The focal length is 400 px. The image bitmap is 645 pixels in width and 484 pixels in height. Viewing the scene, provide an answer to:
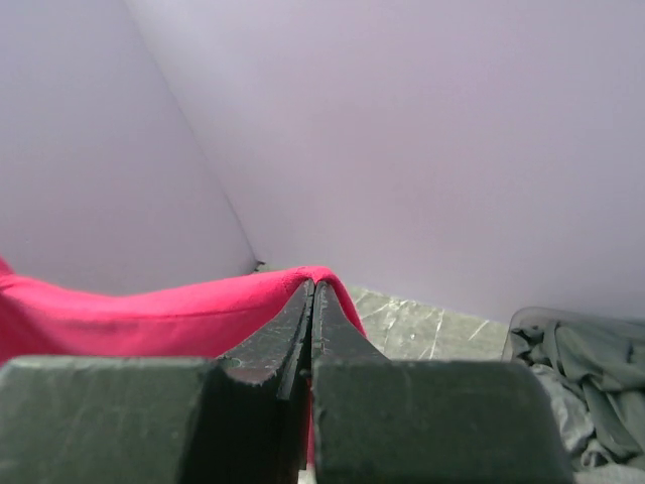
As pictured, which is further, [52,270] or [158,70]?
[158,70]

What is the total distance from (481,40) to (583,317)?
459mm

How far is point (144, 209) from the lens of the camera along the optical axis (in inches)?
35.02

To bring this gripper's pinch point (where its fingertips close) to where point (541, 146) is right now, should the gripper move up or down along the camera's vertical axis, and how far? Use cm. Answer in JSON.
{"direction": "up", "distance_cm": 14.2}

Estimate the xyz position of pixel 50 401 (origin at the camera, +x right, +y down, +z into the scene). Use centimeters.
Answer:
(-2.3, 1.3, 3.2)

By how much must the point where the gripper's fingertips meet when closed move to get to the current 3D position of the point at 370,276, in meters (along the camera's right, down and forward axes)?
(0.098, 0.067, 0.775)

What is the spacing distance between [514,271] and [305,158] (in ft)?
1.44

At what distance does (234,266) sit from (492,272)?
70.5 cm

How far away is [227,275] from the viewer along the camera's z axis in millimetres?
1115

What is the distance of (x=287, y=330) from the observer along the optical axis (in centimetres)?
9.5

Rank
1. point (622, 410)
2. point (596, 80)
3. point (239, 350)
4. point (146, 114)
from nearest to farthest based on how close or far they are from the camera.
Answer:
point (239, 350)
point (596, 80)
point (622, 410)
point (146, 114)

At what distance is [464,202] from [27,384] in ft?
2.19

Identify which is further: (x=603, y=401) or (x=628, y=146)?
(x=603, y=401)

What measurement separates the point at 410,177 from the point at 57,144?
0.65 m

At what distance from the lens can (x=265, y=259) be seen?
3.806ft

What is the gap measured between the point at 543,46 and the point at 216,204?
827 millimetres

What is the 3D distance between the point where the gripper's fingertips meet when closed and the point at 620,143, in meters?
0.49

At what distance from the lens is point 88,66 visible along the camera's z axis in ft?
2.48

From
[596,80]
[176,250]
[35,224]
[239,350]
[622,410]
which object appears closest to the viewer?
[239,350]

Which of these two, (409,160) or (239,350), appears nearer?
(239,350)

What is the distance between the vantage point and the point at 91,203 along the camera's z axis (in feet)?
2.60

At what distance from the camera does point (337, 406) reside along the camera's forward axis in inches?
1.24

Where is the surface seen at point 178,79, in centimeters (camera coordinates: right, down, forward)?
(-32.5, -34.5, 84.4)

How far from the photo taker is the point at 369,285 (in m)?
0.95

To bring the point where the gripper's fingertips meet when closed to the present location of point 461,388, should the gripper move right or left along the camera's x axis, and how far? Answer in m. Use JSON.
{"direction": "right", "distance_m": 0.016}

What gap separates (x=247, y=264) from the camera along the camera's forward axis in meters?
1.17

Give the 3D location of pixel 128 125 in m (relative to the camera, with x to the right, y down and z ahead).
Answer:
(-0.429, -0.243, 0.834)
